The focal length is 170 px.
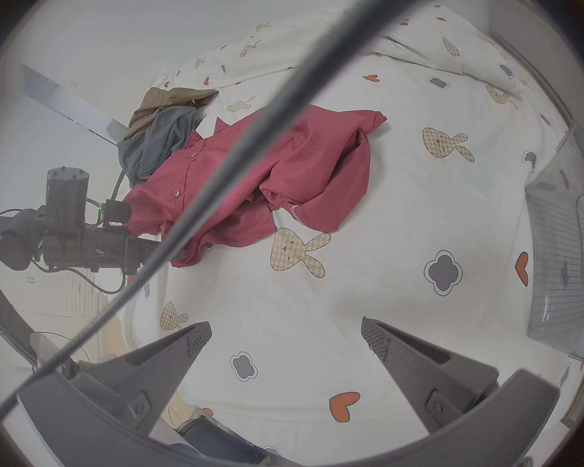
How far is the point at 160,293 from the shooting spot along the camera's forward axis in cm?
29.4

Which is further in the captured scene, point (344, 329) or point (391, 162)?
point (391, 162)

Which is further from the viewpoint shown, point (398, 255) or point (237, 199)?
point (237, 199)

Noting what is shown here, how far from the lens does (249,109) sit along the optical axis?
35.7 cm

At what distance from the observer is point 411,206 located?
179 mm

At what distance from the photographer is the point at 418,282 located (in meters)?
0.157

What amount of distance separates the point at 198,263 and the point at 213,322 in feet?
0.351

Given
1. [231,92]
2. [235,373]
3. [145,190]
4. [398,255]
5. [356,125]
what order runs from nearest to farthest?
[356,125], [398,255], [235,373], [145,190], [231,92]

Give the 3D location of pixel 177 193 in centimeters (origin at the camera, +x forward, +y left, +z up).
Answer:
(24.7, 19.0, 6.7)

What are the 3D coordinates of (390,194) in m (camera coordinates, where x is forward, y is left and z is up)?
(0.193, -0.123, 0.049)

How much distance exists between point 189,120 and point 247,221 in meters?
0.434

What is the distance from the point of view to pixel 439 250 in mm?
156

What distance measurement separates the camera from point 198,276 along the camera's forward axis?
0.886ft

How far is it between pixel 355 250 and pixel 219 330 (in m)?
0.231

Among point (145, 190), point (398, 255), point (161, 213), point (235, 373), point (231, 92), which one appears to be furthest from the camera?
point (231, 92)

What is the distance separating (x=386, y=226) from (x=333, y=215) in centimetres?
6.7

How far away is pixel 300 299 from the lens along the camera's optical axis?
0.200 metres

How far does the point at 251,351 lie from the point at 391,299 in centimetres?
19.3

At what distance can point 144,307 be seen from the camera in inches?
12.54

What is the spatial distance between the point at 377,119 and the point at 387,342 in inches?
10.22

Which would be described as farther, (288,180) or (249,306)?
(249,306)

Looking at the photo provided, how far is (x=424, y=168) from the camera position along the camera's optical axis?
0.183 meters

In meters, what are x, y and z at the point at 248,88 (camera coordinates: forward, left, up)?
(0.403, 0.123, 0.431)
